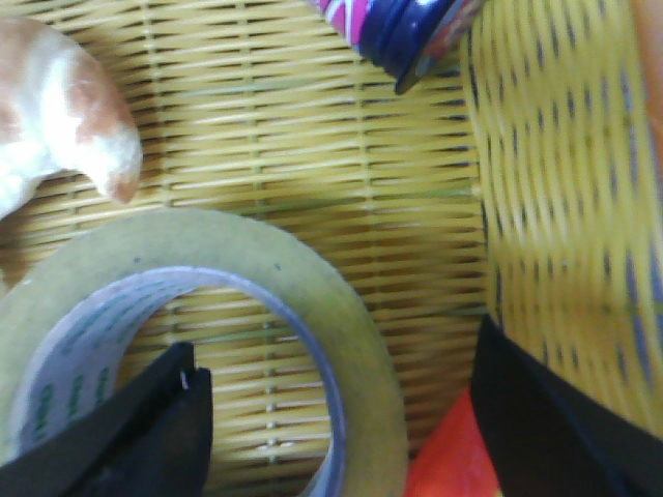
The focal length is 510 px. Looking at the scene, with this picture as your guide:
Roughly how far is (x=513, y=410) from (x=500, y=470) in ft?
0.055

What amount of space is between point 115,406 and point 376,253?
109mm

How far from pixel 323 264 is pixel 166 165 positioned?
8.5 centimetres

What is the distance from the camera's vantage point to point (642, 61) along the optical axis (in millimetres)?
119

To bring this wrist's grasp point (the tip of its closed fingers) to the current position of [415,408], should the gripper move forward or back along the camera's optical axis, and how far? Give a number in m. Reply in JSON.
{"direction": "forward", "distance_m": 0.054}

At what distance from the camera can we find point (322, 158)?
0.183m

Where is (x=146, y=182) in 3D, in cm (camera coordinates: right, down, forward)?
(-6.5, -1.9, 18.2)

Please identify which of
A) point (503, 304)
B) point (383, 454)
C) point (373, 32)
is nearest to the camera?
point (383, 454)

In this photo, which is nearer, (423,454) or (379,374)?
(379,374)

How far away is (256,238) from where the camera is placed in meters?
0.129

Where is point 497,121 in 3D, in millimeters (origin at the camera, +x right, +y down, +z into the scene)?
(55, -37, 166)

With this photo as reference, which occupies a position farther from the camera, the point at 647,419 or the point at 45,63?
the point at 45,63

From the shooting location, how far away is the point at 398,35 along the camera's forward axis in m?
0.147

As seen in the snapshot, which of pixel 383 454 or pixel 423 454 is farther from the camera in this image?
pixel 423 454

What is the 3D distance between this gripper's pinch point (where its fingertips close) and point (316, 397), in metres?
0.063

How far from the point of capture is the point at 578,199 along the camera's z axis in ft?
0.448

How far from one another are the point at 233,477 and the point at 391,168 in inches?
4.68

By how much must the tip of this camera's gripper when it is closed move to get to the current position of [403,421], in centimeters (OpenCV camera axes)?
(1.5, 1.3, 0.8)

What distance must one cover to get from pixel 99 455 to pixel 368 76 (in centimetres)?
15.0

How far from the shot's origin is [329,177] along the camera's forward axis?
0.598 ft

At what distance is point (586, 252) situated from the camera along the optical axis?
0.441 ft

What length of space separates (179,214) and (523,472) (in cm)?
9.5

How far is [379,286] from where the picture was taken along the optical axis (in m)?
0.178

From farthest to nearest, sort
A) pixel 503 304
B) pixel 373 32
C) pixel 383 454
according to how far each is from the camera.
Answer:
pixel 503 304, pixel 373 32, pixel 383 454

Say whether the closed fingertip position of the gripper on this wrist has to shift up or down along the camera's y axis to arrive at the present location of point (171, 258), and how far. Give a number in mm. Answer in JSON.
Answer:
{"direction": "up", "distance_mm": 26}

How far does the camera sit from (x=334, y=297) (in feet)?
0.413

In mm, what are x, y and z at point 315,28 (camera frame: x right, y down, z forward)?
(-5, -75, 184)
